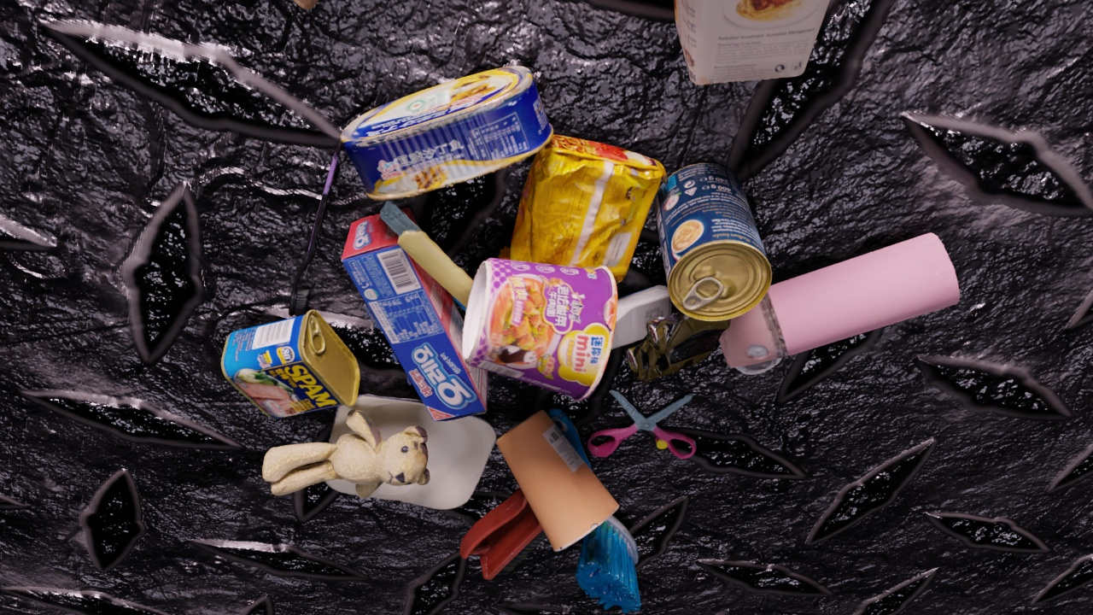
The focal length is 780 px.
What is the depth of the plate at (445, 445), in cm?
82.0
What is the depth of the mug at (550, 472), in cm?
77.9
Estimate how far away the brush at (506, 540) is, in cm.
89.4
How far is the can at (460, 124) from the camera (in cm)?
56.5
